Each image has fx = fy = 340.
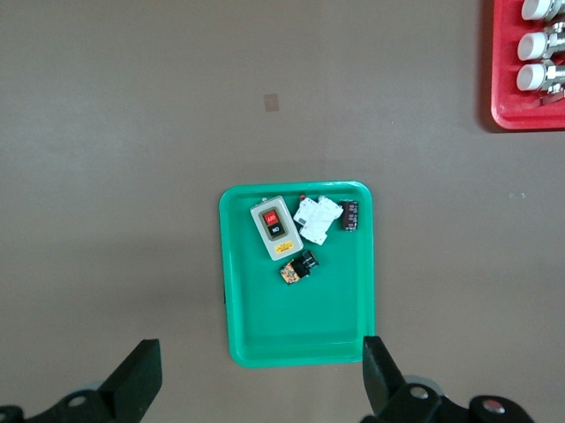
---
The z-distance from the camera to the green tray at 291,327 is 64.1 centimeters.
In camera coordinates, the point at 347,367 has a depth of 65.3 centimeters.
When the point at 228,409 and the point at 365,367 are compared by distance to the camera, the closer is the point at 365,367.
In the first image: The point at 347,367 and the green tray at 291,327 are 13.6 centimeters apart.
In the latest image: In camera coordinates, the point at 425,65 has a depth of 58.7 centimeters.
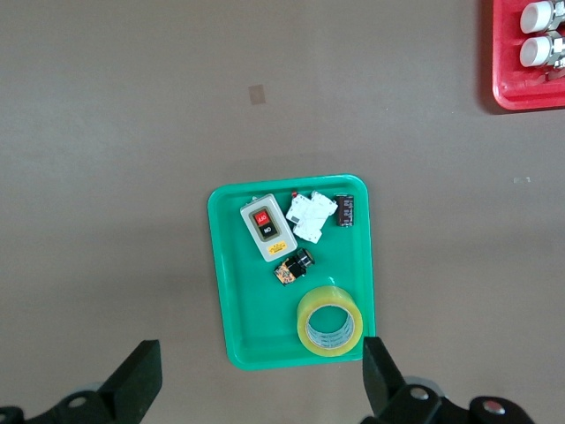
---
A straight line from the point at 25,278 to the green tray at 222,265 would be 35.7 centimeters long.
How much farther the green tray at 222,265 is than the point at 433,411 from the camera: 48.5 centimeters.
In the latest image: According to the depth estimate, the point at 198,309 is 61.7 centimeters from the camera.
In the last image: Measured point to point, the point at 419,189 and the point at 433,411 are 53.2 centimeters apart.
